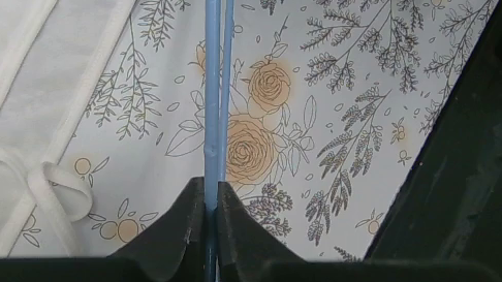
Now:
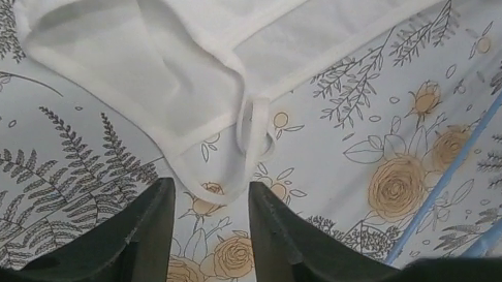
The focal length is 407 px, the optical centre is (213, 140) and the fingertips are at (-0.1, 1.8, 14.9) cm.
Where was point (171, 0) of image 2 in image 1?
out of view
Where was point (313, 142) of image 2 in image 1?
[128, 164]
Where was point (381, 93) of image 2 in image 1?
[162, 82]
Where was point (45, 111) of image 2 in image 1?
out of view
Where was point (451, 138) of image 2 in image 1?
[262, 75]
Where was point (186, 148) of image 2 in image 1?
[8, 249]
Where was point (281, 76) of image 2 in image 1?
[52, 132]
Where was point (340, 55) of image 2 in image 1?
[93, 78]
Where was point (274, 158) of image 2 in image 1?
[100, 202]
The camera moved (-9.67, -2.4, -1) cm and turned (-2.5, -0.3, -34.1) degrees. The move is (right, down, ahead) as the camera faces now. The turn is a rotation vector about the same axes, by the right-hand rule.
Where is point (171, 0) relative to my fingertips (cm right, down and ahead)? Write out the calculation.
Match in image 1: out of view, so can't triangulate
Depth ≈ 19.3 cm
Right of the camera = (x - centre x) × depth / focal length = (171 - 213) × 19.3 / 407 = -2.0 cm
Down from the camera = (y - centre y) × depth / focal length = (0 - 140) × 19.3 / 407 = -6.6 cm
Offset = (right, down, depth) - fingertips = (-2.0, -6.6, 19.3) - (-0.1, 1.8, 14.9) = (-1.9, -8.4, 4.4) cm
If I closed now, would that point be between the fingertips? no
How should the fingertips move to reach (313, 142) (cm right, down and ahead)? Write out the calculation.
Match in image 1: (128, 164)
Lens distortion: small
Corrected for the turn = (128, 164) rotated by (2.5, 0.3, 34.1) degrees = (136, 96)
Disparity in x = 136 - 313 = -177 px
Pixels from centre = 136 - 213 = -77 px
Depth = (focal length × move right - pixels from centre × move ahead) / disparity = (407 × (-9.67) - (-77) × (-1)) / (-177) = (-3935.69 - 77) / (-177) = -4012.69 / (-177) = 22.7 cm
Right of the camera = (x - centre x) × depth / focal length = (313 - 213) × 22.7 / 407 = 5.6 cm
Down from the camera = (y - centre y) × depth / focal length = (142 - 140) × 22.7 / 407 = 0.1 cm
Offset = (right, down, depth) - fingertips = (5.6, 0.1, 22.7) - (-0.1, 1.8, 14.9) = (5.7, -1.7, 7.8) cm
If I closed now, would that point be between the fingertips? no
